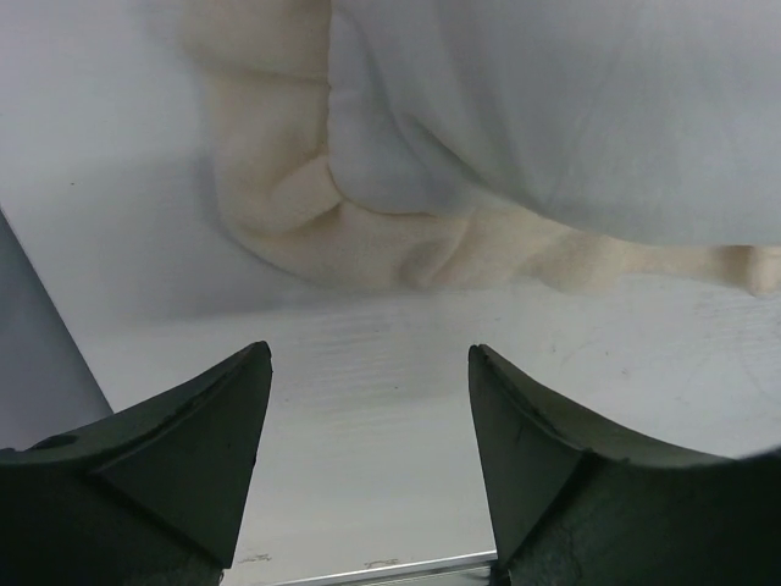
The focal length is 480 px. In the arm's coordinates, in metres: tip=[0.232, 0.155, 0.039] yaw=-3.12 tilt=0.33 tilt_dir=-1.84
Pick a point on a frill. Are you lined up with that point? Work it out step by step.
Frill: pixel (366, 244)
Where the gripper would land: (367, 305)
Offset right in the picture ≈ 0.001 m
Offset up in the picture ≈ 0.029 m
Picture right, in the arm's axes = (cos(yaw), sin(yaw)) = (cos(-3.12), sin(-3.12)) = (-1.000, -0.022)
Picture up, in the arm's axes = (-sin(yaw), cos(yaw)) = (0.022, -1.000)
Move = offset right × picture right + offset up × picture up = 0.001 × (-1.000, -0.022) + 0.029 × (0.022, -1.000) = (0.000, -0.029) m
Target = tip + move = (0.232, 0.155) + (0.000, -0.029) = (0.232, 0.126) m
Distance to move = √(0.000² + (-0.029)²) = 0.029 m
Lined up (within 0.02 m)? 0.029 ≥ 0.02, so no
